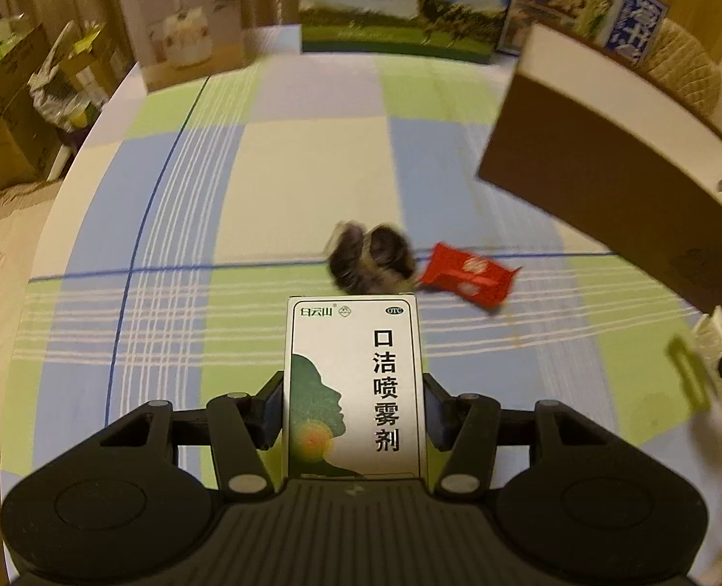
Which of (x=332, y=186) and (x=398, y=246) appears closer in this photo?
(x=398, y=246)

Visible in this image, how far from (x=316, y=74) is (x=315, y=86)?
0.107 feet

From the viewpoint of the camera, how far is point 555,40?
331 mm

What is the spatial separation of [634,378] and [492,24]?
46.4 cm

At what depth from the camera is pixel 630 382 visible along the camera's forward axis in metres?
0.229

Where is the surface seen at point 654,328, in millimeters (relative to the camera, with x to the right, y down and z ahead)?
(272, 33, 255)

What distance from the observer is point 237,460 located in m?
0.068

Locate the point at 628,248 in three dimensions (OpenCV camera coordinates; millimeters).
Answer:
(256, -42, 277)

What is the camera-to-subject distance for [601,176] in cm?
23.9

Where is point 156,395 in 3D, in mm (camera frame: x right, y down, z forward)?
(-135, 68, 205)

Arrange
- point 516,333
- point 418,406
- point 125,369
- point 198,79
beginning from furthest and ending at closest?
1. point 198,79
2. point 516,333
3. point 125,369
4. point 418,406

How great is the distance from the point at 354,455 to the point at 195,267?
0.636 ft

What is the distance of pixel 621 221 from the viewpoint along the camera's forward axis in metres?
0.260

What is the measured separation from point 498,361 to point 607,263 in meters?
0.164

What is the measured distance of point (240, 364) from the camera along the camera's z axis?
22.2cm

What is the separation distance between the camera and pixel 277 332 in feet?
0.767

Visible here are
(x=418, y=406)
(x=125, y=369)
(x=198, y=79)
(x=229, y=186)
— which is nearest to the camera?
(x=418, y=406)

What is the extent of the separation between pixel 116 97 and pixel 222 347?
406mm

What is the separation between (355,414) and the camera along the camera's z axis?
0.420ft

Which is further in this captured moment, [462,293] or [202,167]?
[202,167]

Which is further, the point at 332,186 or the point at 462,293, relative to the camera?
the point at 332,186

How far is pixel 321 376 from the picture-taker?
0.437 feet

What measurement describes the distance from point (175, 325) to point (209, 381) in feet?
0.163
